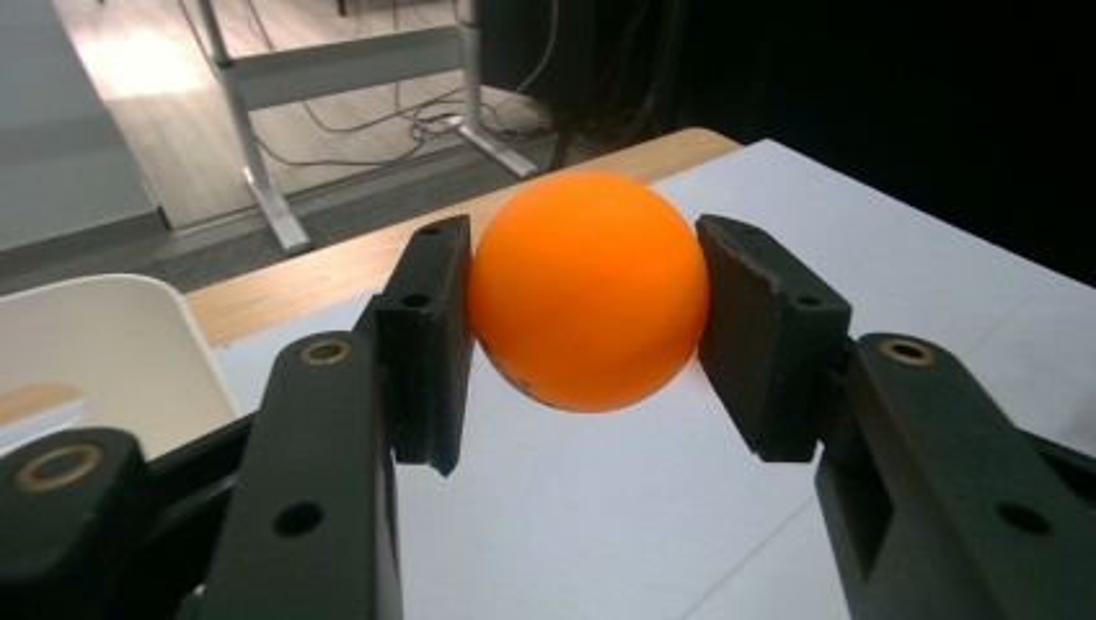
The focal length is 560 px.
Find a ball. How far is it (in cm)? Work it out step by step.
Pixel: (588, 293)
Endpoints: (504, 206), (674, 375)
Span in pixels = sqrt((674 - 504)^2 + (375 - 206)^2) = 240 px
True span ≈ 4.5 cm
Depth = focal length * true span / span in pixels = 560 * 4.5 / 240 = 10.5 cm
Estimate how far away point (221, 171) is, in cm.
187.0
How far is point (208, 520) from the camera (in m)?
0.067
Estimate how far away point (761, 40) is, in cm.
142.8
